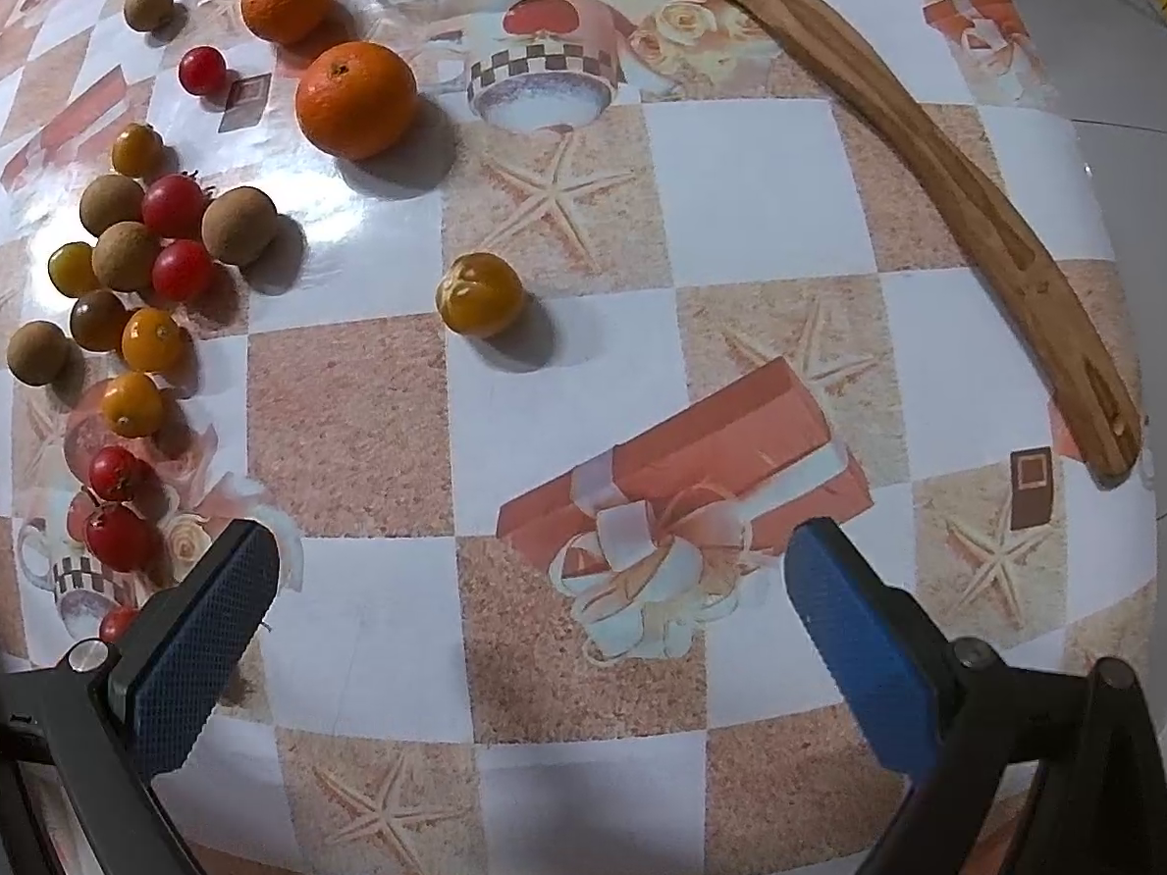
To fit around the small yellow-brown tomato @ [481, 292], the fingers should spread 22 mm.
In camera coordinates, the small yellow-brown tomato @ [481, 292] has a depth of 153 mm.
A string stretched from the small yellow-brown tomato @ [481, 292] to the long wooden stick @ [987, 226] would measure 160 mm.
